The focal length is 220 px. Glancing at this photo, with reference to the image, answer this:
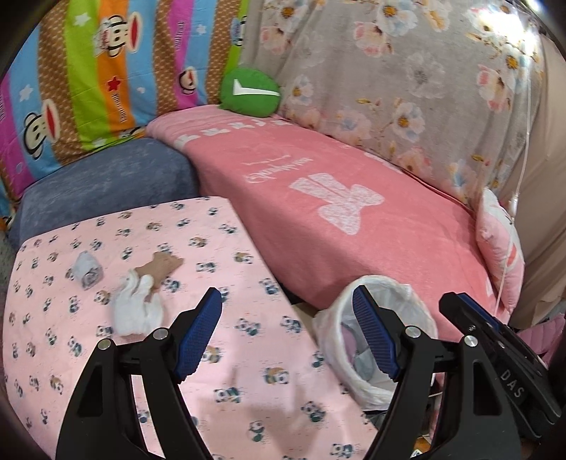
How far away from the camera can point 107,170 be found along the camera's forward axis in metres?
0.557

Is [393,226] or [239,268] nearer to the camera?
[239,268]

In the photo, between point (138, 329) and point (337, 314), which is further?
point (337, 314)

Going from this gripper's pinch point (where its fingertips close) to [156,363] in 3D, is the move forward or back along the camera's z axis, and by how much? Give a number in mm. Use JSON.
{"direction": "back", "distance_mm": 74}

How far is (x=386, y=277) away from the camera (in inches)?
15.50

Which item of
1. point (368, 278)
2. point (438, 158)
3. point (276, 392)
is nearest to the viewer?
point (276, 392)

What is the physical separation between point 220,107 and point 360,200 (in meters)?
0.955

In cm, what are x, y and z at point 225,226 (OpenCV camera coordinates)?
(-13.7, -1.1, 46.8)

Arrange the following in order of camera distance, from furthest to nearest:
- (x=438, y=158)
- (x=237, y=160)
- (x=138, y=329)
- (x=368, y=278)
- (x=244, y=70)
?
(x=244, y=70), (x=438, y=158), (x=237, y=160), (x=368, y=278), (x=138, y=329)

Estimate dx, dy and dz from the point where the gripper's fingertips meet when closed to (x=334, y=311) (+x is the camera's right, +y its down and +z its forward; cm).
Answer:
(7.2, 8.8, 18.8)

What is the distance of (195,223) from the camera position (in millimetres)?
453

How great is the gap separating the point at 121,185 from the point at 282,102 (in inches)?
37.72

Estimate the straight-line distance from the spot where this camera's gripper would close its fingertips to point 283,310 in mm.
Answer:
238

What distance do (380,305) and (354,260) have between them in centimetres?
11.9

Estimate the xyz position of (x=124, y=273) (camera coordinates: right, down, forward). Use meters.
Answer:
(-0.301, 0.076, 0.312)

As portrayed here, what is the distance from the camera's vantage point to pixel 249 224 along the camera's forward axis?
0.593m

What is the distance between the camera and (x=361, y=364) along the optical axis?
432 mm

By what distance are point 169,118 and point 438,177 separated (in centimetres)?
125.7

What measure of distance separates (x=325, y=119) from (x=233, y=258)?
3.035ft

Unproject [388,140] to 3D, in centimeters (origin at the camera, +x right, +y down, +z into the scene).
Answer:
(46.3, -42.1, 86.1)

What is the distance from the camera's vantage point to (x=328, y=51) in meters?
0.761

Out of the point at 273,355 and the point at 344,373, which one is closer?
the point at 344,373

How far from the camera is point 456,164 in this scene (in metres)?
0.701

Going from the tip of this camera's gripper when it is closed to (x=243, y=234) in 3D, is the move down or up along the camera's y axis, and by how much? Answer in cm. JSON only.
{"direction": "up", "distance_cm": 3.0}

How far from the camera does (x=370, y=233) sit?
1.618ft

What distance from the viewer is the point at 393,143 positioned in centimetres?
85.3

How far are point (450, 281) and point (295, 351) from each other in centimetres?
41.7
